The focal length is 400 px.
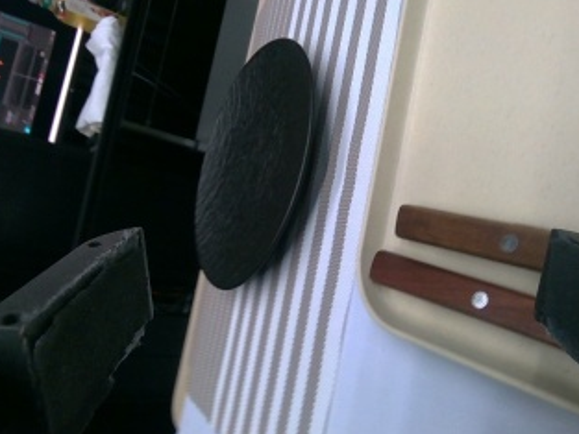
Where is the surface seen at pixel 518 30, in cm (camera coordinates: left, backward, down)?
(-9.5, -16.1, -7.8)

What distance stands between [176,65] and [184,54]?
0.06 meters

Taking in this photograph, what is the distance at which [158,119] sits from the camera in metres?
1.68

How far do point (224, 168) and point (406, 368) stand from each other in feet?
0.90

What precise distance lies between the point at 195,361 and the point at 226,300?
0.08 m

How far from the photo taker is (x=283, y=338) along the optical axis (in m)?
0.27

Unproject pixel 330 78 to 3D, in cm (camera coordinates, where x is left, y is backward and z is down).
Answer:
(-2.9, -28.7, -10.0)

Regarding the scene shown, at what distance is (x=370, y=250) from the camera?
0.664 ft

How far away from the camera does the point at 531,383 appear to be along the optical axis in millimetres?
124

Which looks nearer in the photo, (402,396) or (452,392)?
(452,392)

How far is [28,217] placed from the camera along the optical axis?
1.32 m

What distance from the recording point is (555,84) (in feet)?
0.47

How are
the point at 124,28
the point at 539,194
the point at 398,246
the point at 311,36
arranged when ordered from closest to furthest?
the point at 539,194, the point at 398,246, the point at 311,36, the point at 124,28

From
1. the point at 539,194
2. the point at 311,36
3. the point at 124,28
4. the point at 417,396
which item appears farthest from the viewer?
the point at 124,28

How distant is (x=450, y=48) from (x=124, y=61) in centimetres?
102.0

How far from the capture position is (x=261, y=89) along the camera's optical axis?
357 millimetres

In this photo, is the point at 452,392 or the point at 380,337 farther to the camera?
the point at 380,337

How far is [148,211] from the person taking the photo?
1376mm

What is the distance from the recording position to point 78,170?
1282 mm

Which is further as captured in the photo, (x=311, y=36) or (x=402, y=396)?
(x=311, y=36)

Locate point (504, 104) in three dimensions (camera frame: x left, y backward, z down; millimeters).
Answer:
(-89, -161, -47)

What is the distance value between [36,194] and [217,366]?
1207 millimetres

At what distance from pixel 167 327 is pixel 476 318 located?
1.23 m
